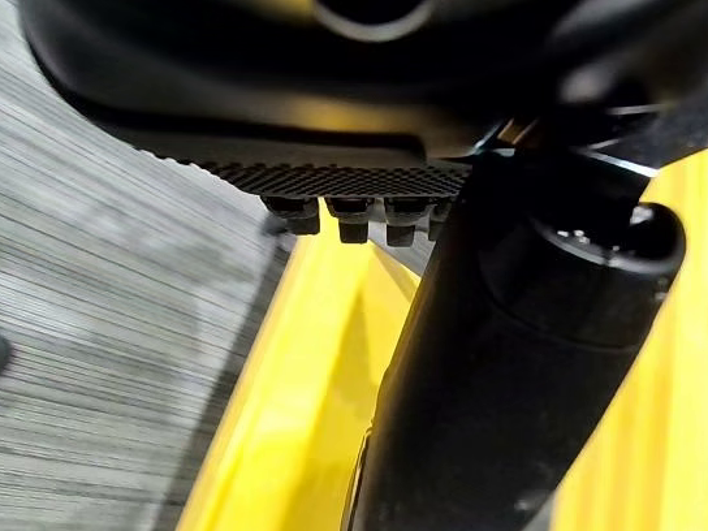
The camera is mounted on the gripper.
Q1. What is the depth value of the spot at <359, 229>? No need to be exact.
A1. 0.23 metres.

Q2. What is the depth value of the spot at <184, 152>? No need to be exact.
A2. 0.07 metres.

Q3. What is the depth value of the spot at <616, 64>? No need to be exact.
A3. 0.04 metres.

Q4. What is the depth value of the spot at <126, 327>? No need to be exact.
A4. 0.57 metres.

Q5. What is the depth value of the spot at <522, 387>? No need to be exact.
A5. 0.06 metres.

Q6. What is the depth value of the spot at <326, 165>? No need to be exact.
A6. 0.07 metres.

